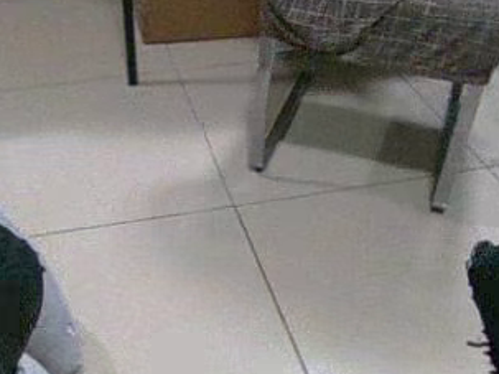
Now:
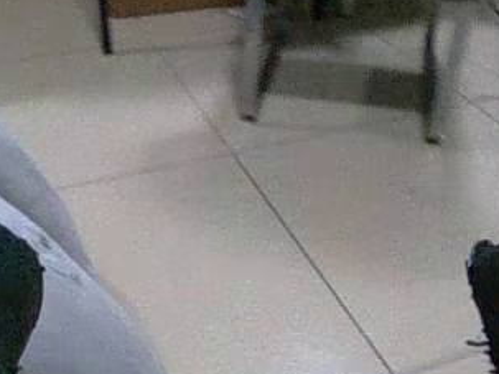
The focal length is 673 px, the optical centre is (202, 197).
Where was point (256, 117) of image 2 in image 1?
[264, 169]
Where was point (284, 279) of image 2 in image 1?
[259, 351]
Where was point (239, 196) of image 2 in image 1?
[232, 255]
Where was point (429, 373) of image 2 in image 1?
out of view
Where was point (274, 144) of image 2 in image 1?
[276, 199]
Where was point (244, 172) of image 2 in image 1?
[242, 228]
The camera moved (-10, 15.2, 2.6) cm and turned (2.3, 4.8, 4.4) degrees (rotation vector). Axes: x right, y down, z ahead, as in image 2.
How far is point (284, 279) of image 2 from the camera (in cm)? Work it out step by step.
Same point in image 1: (259, 351)
Lens distortion: small
Without the rotation = (259, 351) rotated by (-2.3, -4.8, -4.4) degrees = (216, 376)
Shift in y = 376 - 279 = 97 px
Pixels from centre = 376 - 197 = 179 px
Depth = (focal length * move down - pixels from centre * move ahead) / shift = (673 * 15.2 - 179 * 2.6) / 97 = (10229.6 - 465.4) / 97 = 9764.2 / 97 = 100.7 cm
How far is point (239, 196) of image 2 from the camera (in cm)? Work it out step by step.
Same point in image 1: (232, 255)
Lens distortion: small
Without the rotation = (232, 255) rotated by (-2.3, -4.8, -4.4) degrees = (181, 282)
Shift in y = 282 - 196 = 86 px
Pixels from centre = 282 - 197 = 85 px
Depth = (focal length * move down - pixels from centre * move ahead) / shift = (673 * 15.2 - 85 * 2.6) / 86 = (10229.6 - 221) / 86 = 10008.6 / 86 = 116.4 cm
